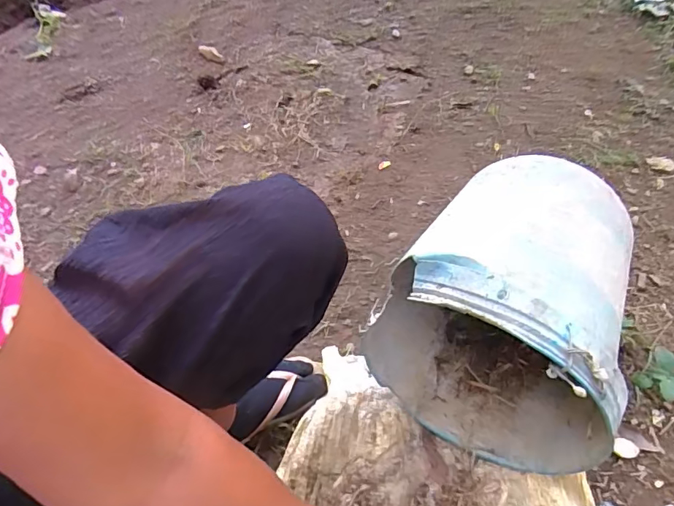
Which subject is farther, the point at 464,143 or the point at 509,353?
the point at 464,143

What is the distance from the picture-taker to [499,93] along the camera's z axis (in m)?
1.120

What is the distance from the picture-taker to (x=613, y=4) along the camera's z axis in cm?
131.8

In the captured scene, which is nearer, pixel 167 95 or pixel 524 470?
pixel 524 470

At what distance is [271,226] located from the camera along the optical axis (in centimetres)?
33.8

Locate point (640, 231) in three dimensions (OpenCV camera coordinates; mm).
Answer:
(575, -41, 856)

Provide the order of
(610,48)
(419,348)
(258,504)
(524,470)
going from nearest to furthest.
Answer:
1. (258,504)
2. (524,470)
3. (419,348)
4. (610,48)

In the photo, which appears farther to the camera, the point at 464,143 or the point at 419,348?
the point at 464,143

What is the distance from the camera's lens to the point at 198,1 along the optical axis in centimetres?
159.1

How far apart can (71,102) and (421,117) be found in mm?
898

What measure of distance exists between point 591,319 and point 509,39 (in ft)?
3.334

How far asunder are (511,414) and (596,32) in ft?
3.703

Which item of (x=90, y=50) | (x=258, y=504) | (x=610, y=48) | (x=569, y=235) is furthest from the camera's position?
(x=90, y=50)

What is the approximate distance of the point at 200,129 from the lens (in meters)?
1.122

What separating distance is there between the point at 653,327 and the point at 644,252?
0.162 metres

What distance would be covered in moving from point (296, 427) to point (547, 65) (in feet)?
3.476

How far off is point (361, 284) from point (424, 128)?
438mm

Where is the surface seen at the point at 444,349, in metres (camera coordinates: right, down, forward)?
(0.165, 0.147, 0.716)

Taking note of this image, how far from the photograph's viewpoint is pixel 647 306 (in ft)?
2.425

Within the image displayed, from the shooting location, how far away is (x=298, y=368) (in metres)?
0.718

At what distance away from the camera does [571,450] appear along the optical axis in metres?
0.555

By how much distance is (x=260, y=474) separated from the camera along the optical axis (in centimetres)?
34.5

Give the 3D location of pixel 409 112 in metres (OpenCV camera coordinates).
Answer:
(0.170, -0.329, 1.099)
